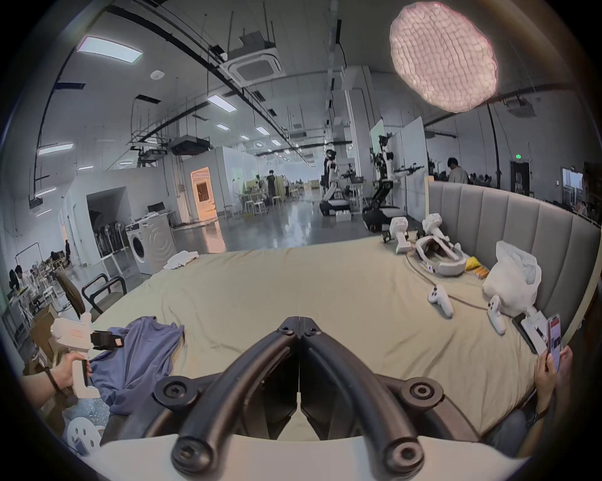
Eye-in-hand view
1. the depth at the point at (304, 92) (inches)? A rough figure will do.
229 in.
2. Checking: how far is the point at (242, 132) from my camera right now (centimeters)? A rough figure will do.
671 cm.
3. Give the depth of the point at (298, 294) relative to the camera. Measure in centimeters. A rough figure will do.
66 cm.
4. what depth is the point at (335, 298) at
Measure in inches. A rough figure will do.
24 in.
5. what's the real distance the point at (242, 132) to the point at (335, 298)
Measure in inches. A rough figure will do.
328 in.
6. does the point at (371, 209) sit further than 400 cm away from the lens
No.
